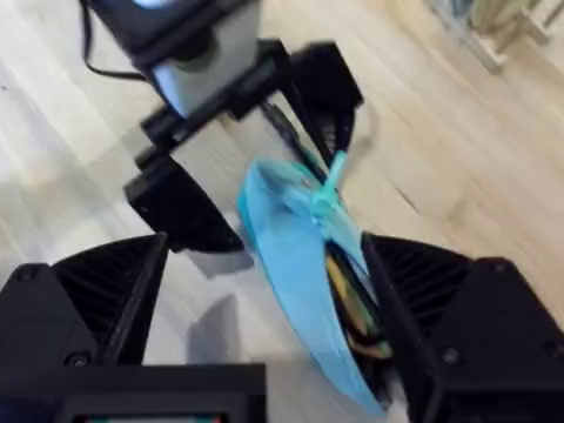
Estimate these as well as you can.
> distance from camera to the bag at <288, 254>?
337 mm
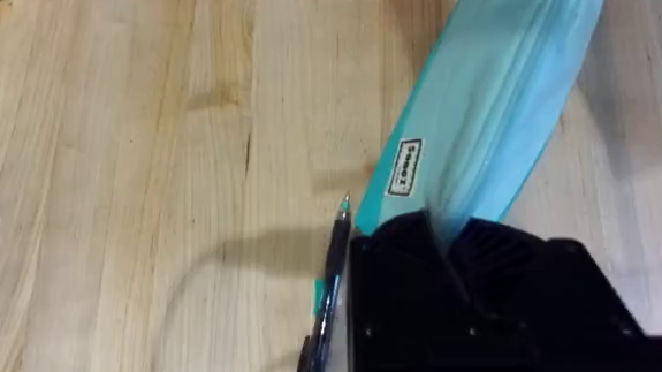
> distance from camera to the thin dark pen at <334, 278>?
262 mm
